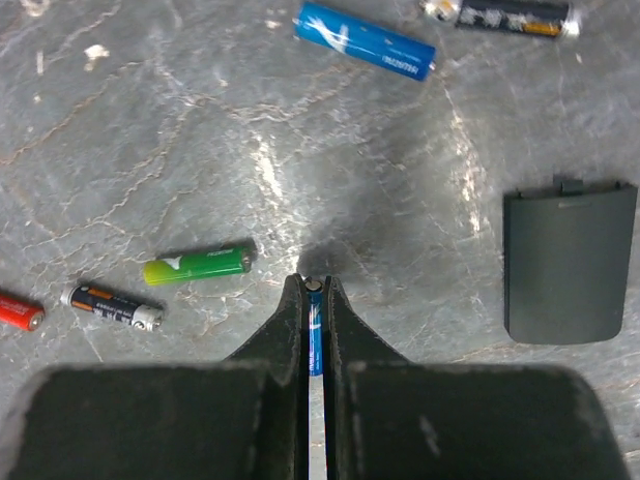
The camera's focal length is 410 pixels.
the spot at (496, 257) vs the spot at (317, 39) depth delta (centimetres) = 2.4
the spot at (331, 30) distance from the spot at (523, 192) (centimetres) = 8.0
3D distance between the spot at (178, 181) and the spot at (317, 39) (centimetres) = 7.3
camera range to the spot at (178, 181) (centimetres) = 15.3
